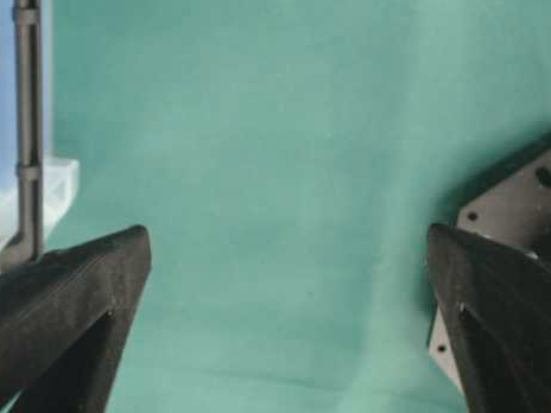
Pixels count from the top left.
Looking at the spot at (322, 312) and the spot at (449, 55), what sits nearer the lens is the spot at (449, 55).
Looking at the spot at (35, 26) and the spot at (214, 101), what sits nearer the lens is the spot at (35, 26).
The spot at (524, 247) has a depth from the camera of 386 mm.
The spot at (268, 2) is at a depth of 369 mm.
